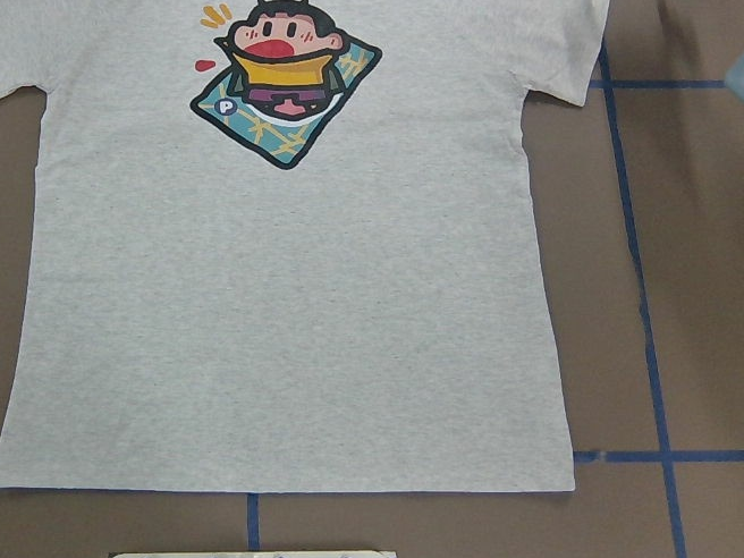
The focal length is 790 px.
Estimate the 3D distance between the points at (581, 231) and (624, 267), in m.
0.06
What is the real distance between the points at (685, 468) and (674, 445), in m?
0.02
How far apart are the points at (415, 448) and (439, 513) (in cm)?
6.0
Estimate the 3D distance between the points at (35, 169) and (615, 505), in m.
0.67
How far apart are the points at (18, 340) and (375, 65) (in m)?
0.48
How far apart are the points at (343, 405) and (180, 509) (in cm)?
18.0
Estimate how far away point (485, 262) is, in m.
0.83
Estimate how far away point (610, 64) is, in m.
0.91
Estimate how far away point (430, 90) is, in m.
0.89
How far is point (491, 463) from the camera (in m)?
0.76
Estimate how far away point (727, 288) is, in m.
0.82
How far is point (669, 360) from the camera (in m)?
0.79
